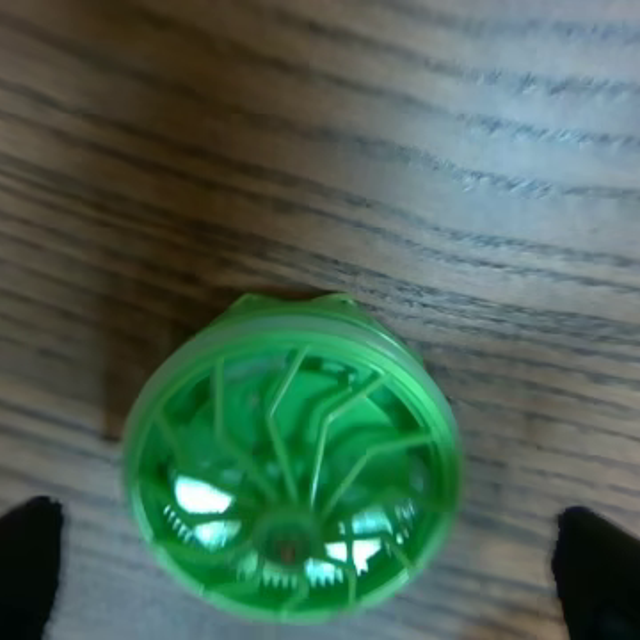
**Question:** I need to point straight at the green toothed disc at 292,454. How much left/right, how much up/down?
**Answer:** 0.2 centimetres left, then 1.8 centimetres up

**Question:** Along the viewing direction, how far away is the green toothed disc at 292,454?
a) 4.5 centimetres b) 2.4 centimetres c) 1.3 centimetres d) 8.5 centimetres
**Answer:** d

